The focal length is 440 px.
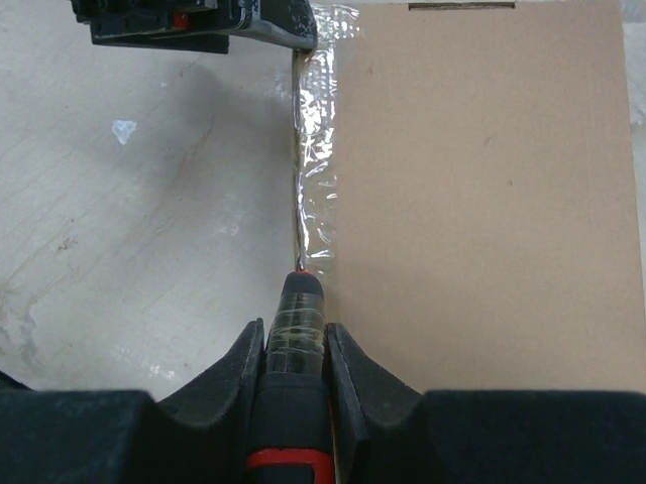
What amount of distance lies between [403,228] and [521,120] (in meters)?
0.086

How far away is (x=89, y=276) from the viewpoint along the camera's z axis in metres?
0.284

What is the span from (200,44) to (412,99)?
0.126 metres

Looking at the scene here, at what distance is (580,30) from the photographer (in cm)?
24.2

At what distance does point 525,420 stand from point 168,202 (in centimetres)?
28.7

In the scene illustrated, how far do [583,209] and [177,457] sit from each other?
0.814 feet

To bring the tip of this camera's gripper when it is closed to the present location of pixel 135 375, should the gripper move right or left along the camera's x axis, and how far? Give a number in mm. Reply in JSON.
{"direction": "left", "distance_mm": 115}

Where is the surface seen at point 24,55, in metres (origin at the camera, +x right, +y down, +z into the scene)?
(-0.208, -0.130, 0.295)

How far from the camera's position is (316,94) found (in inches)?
9.30

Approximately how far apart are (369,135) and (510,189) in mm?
78

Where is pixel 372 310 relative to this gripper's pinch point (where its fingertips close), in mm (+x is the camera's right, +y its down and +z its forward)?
(34, 7, 77)

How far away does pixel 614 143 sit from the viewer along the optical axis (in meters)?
0.235

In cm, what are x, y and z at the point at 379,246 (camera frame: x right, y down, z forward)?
(2.8, 0.2, 22.8)

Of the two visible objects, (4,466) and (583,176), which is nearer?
(4,466)

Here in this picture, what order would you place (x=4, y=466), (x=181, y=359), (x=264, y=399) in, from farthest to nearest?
(x=181, y=359)
(x=264, y=399)
(x=4, y=466)

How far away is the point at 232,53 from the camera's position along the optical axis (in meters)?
0.303

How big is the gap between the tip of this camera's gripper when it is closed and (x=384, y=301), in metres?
0.087

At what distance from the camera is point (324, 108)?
0.772ft

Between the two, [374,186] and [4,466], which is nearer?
[4,466]

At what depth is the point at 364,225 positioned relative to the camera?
0.751 feet

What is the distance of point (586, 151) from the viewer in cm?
23.4

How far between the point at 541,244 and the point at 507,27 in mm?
120

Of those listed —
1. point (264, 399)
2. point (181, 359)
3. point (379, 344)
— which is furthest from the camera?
point (181, 359)

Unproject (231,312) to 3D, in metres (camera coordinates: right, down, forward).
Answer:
(-0.061, 0.046, 0.287)

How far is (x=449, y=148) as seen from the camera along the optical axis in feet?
0.769

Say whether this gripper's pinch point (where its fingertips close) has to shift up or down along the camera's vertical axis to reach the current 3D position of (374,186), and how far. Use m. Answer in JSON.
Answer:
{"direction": "up", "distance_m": 0.057}

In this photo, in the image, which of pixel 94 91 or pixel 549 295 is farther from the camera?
pixel 94 91
